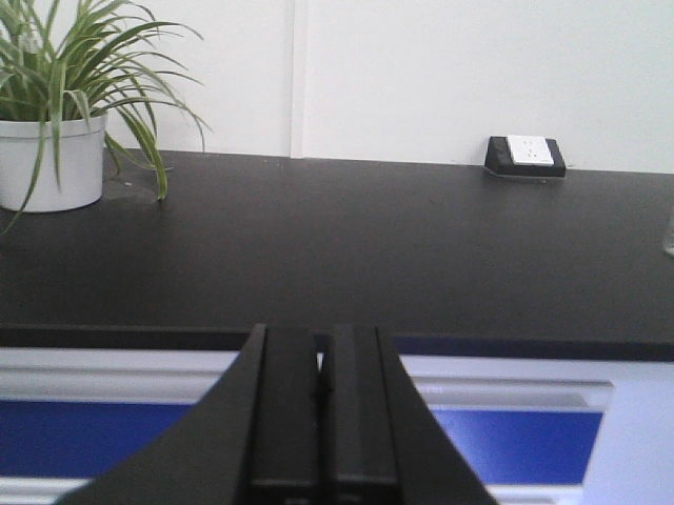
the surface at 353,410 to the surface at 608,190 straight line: 41.7 inches
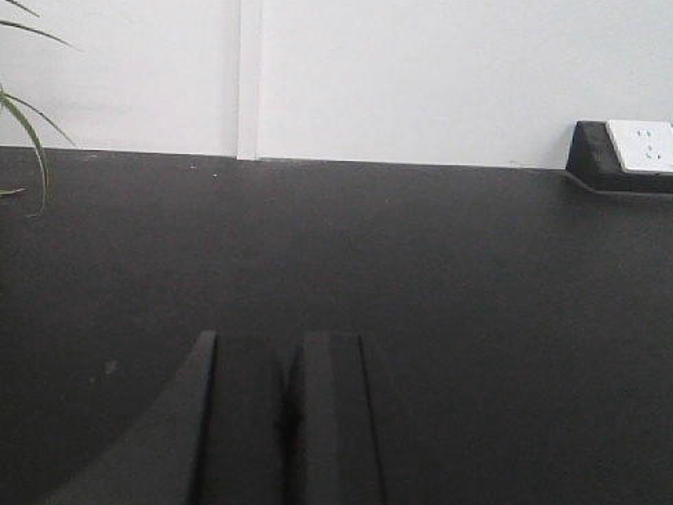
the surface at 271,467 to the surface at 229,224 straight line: 23.1 inches
